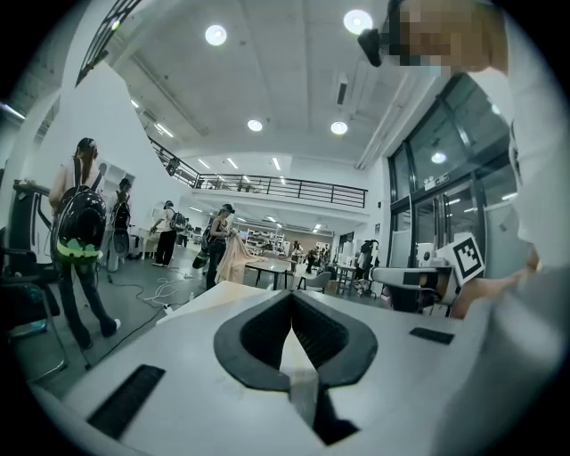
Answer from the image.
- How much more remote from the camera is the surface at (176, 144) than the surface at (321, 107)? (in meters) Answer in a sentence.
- Seen from the camera, the surface at (176, 144) lies further off than the surface at (321, 107) by about 2.13 m.
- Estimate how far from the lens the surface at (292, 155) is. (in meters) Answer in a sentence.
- In this image, the depth of the surface at (292, 155) is roughly 5.22 m.
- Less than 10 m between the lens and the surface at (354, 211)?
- yes
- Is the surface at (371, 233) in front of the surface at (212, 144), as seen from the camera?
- yes
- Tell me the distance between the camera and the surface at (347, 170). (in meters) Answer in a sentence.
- From where the picture was taken, the surface at (347, 170) is about 5.01 m away.
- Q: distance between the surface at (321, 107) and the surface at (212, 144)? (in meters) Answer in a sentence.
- The surface at (321, 107) and the surface at (212, 144) sit about 5.29 m from each other.
